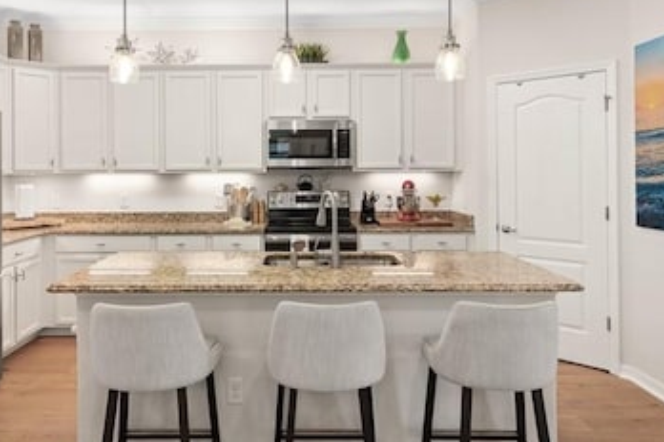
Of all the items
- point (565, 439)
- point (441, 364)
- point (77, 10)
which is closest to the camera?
point (441, 364)

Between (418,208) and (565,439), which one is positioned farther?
(418,208)

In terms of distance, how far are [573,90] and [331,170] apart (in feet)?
7.09

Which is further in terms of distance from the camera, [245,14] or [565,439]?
[245,14]

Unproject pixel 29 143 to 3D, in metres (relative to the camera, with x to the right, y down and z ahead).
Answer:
(-2.70, -0.69, 4.84)

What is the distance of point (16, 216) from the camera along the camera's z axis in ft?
16.3

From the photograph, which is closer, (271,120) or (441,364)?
(441,364)

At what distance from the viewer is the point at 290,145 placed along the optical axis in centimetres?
502

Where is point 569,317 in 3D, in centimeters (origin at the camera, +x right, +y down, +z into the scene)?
(172, 68, 439)

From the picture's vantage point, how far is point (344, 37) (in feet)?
17.7

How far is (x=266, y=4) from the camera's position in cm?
491

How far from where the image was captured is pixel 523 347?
2.31 m

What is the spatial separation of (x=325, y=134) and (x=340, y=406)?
9.15ft

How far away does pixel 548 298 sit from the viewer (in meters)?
2.88

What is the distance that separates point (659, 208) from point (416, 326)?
193 centimetres

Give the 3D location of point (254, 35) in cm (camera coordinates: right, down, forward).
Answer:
(-75, -180, 532)

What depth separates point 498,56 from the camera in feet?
15.0

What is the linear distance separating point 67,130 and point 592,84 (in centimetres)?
432

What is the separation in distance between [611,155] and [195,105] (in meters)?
3.36

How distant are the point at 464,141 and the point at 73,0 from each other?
12.0 ft

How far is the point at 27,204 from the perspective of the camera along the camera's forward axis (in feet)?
16.2

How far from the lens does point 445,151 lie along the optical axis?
17.1 feet

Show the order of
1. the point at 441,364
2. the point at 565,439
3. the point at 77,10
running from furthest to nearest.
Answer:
the point at 77,10 → the point at 565,439 → the point at 441,364
